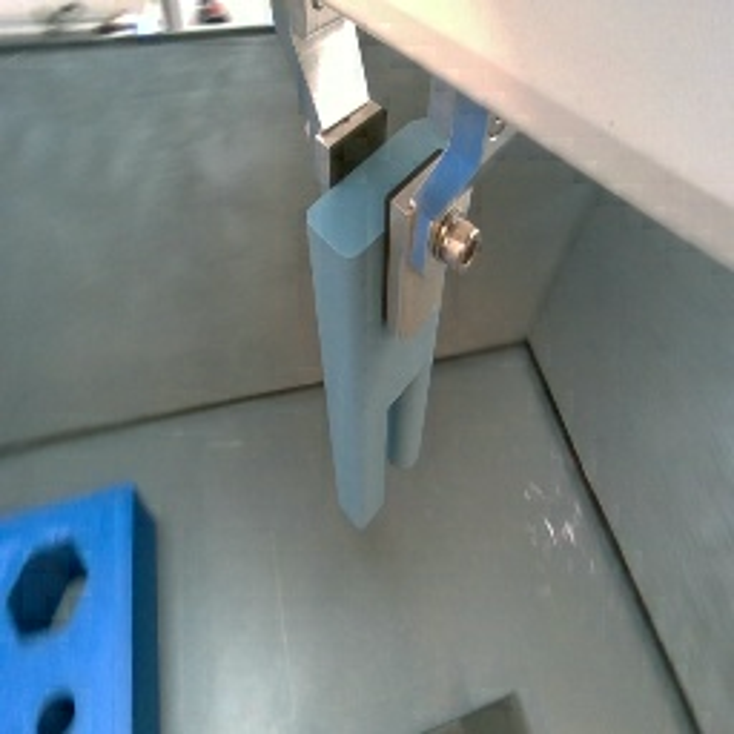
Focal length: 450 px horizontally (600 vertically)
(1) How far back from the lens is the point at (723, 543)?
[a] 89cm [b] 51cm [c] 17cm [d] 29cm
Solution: d
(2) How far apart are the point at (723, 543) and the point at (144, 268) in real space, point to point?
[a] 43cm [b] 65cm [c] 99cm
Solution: a
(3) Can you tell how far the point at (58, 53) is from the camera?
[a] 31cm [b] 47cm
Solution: a
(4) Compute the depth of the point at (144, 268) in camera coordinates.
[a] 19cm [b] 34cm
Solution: b
